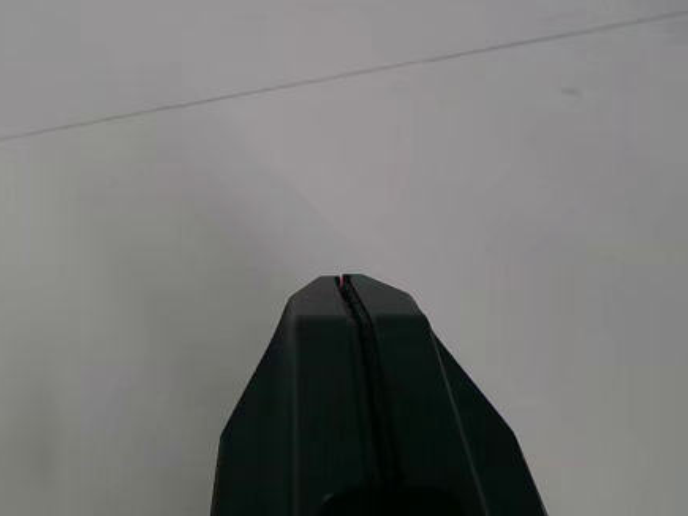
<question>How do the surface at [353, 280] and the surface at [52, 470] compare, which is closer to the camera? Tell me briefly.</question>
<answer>The surface at [353, 280], I think.</answer>
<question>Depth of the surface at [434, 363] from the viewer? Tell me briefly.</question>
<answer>Approximately 7.0 centimeters.</answer>
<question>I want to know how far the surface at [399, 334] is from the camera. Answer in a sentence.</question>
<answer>It's roughly 7.2 centimeters from the lens.</answer>
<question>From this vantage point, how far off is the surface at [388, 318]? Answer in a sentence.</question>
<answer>The surface at [388, 318] sits about 7.5 centimeters away.</answer>
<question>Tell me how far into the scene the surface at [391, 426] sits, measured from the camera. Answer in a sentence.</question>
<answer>The surface at [391, 426] sits about 6.3 centimeters away.</answer>
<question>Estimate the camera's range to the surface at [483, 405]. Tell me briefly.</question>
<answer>6.8 centimeters from the camera.</answer>
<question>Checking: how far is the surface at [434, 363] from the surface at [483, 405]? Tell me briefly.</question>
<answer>Somewhere around 0.7 centimeters.</answer>
